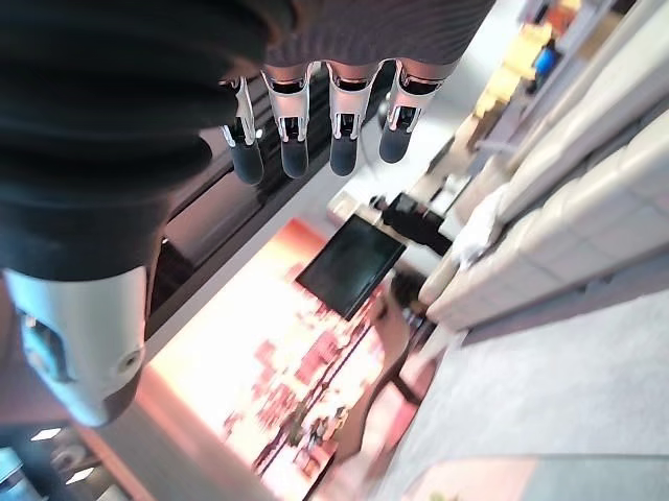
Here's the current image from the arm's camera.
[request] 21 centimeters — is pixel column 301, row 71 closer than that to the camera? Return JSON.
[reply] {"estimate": true}
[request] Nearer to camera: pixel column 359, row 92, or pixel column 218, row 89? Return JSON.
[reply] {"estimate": "pixel column 218, row 89"}
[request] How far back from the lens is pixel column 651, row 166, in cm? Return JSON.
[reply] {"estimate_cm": 86}
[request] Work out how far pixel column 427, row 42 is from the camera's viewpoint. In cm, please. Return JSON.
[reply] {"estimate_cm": 7}
